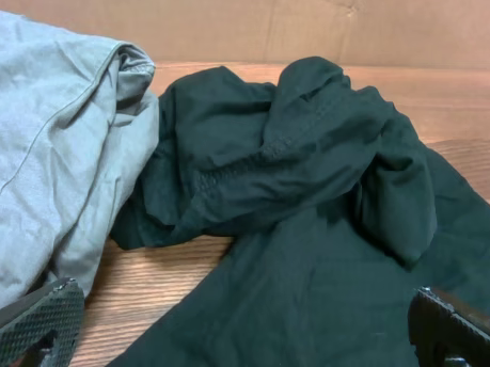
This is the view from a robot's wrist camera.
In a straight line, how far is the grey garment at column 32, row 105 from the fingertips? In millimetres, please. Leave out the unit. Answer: 188
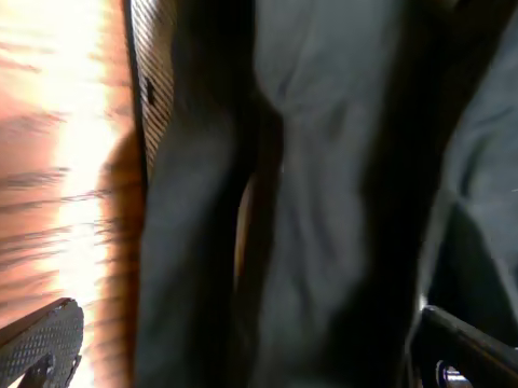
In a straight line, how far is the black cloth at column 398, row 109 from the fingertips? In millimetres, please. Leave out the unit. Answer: 124
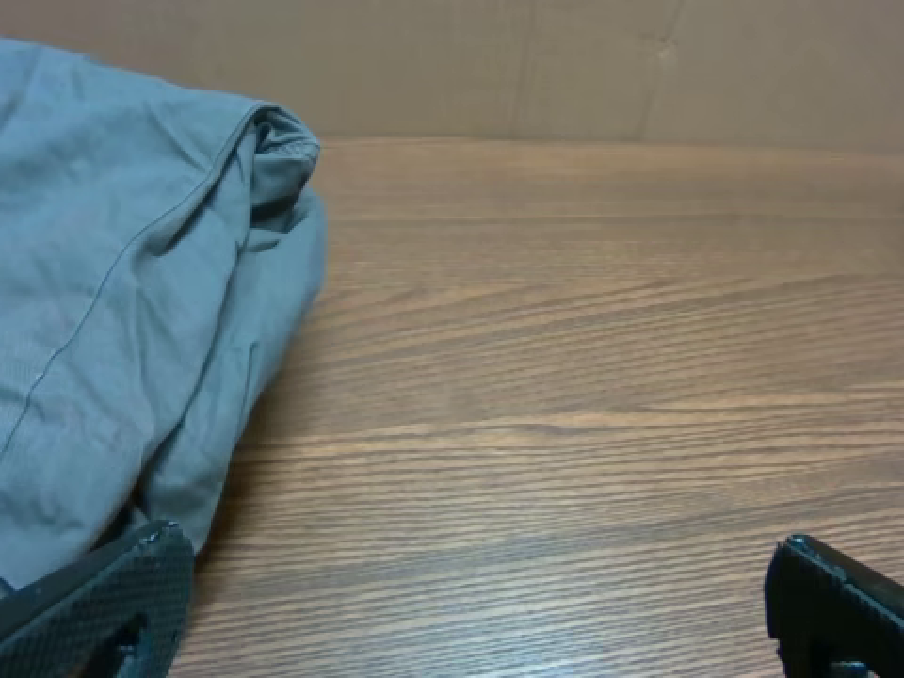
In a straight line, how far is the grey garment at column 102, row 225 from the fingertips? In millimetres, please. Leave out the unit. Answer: 183
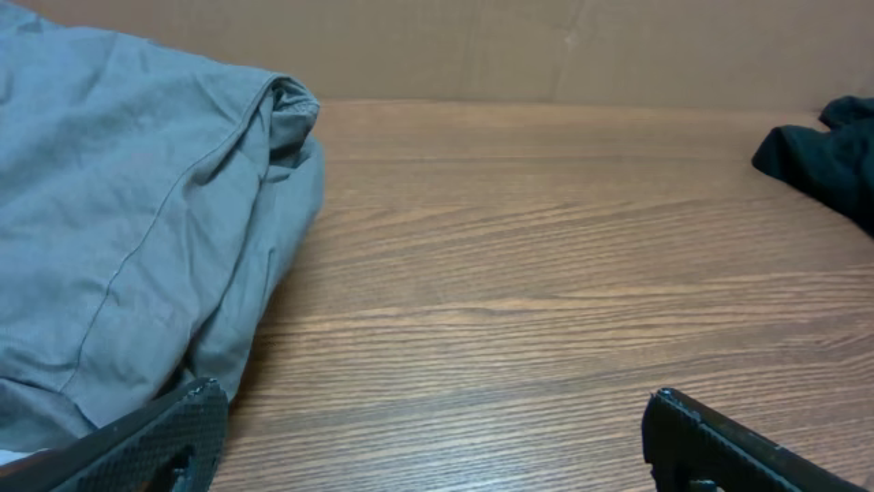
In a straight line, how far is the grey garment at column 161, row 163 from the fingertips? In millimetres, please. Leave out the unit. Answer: 183
